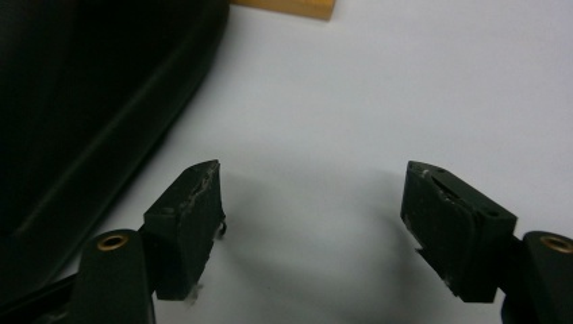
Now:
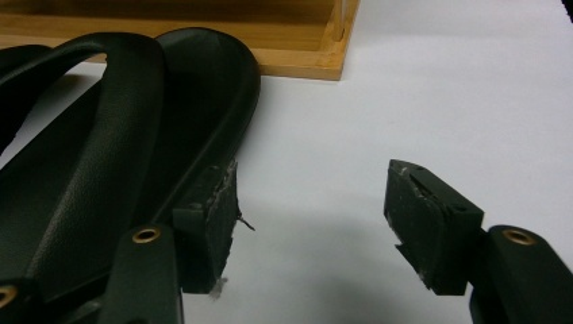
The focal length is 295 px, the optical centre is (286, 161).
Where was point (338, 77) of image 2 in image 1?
[328, 16]
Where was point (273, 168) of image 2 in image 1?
[240, 124]
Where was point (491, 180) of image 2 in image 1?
[501, 156]
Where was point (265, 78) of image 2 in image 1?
[235, 9]
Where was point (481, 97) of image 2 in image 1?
[495, 57]
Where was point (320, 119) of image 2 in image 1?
[303, 67]
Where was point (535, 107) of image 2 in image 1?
[555, 73]
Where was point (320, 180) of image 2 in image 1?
[299, 143]
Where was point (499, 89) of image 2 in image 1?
[515, 49]
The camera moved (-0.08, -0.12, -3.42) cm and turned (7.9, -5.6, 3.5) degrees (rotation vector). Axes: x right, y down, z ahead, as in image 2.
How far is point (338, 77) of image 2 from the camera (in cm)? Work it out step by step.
Match in image 1: (328, 16)
Lens distortion: small
Without the rotation = (328, 16) rotated by (-7.9, 5.6, -3.5) degrees = (347, 59)
Parallax in y = 59 − 77 = -18 px
Pixels from centre = 59 − 161 = -102 px
Depth = (focal length × move down − pixels from centre × move ahead) ÷ parallax = (295 × (-0.12) − (-102) × (-3.42)) ÷ (-18) = (-35.4 − 348.84) ÷ (-18) = -384.24 ÷ (-18) = 21.3 cm
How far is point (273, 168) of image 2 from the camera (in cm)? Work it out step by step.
Match in image 1: (240, 124)
Lens distortion: small
Without the rotation = (240, 124) rotated by (-7.9, 5.6, -3.5) degrees = (269, 167)
Parallax in x = 269 − 273 = -4 px, too small to triangulate
Depth by eye ≈ 16.6 cm
